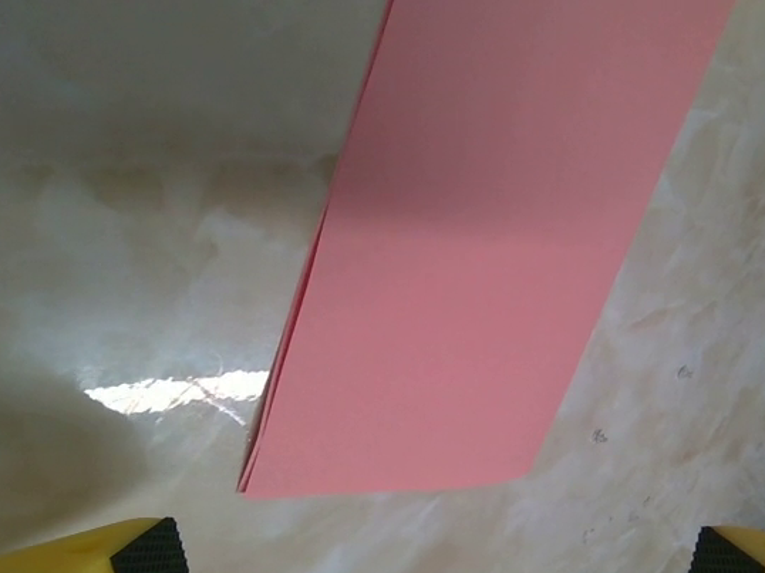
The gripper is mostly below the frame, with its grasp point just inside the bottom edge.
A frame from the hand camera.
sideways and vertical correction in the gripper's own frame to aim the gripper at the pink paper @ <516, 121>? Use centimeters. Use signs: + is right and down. +1.7, -6.3
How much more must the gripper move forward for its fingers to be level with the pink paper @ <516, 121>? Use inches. 2.4
